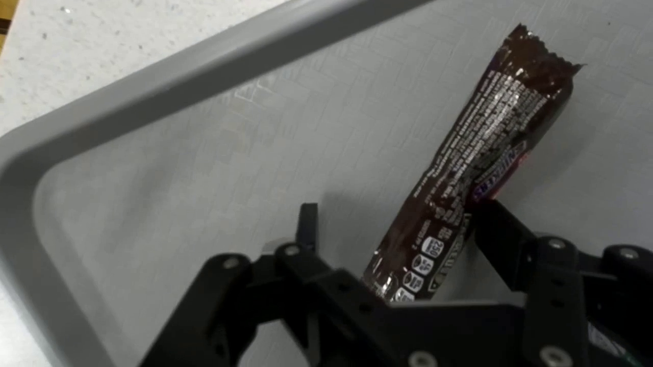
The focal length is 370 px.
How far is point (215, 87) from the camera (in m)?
0.170
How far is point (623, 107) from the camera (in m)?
0.158
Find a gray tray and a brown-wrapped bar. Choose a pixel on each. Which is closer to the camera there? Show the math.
Gray tray: pixel (136, 195), depth ≈ 19.3 cm
Brown-wrapped bar: pixel (522, 92), depth ≈ 13.6 cm
Depths: 13.6 < 19.3
Closer to the camera: brown-wrapped bar
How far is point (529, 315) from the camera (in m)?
0.080
